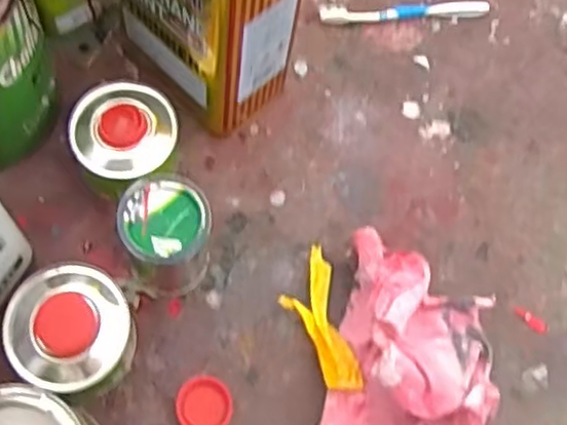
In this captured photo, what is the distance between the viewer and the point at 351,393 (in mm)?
605

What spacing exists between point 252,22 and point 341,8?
0.853ft

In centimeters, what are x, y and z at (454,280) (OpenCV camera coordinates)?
(15.6, 6.0, 67.9)

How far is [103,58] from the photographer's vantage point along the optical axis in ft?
2.370

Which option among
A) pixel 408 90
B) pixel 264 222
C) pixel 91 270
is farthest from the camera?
pixel 408 90

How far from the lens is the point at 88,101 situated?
0.641 meters

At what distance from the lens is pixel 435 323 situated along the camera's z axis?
0.620 meters

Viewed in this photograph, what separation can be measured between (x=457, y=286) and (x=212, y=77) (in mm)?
298

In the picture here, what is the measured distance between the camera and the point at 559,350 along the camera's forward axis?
656 millimetres

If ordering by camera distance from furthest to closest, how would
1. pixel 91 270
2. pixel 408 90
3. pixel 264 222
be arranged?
pixel 408 90 → pixel 264 222 → pixel 91 270

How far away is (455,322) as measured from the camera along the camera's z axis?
2.064 feet

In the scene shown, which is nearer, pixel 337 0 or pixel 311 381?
pixel 311 381

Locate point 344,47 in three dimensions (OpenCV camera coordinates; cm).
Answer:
(6.6, -18.2, 75.9)

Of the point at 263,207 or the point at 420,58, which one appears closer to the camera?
the point at 263,207

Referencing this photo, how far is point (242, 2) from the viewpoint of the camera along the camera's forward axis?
0.502m

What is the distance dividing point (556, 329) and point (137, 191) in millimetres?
391

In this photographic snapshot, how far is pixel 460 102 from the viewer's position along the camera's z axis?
743 mm

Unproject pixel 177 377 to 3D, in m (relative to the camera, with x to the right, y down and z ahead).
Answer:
(-0.094, 0.142, 0.617)

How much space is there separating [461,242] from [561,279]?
0.299 feet

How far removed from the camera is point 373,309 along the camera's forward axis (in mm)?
604

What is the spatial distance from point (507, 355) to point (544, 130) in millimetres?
235

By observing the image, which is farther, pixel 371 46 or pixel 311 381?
pixel 371 46

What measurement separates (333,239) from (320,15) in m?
0.259
